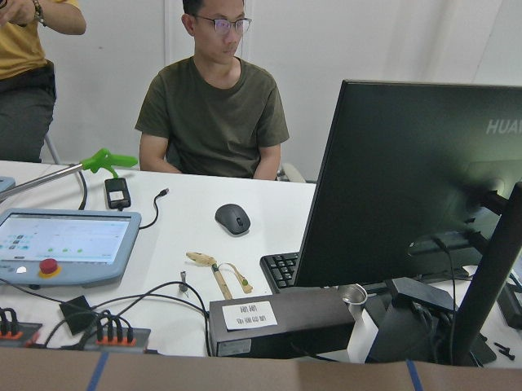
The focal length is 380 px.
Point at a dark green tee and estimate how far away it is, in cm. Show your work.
Pixel: (216, 128)
Edge pixels: (140, 111), (284, 122)
Size in the image = √((284 − 140)² + (122 − 111)²) = 144 px
Real size ≈ 49.6 cm
Distance from the camera = focal length × real size ÷ size in the image = 380 × 49.6 ÷ 144 = 130.9 cm
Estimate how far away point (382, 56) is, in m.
2.170
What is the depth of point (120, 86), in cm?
218.3
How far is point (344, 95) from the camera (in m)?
0.405
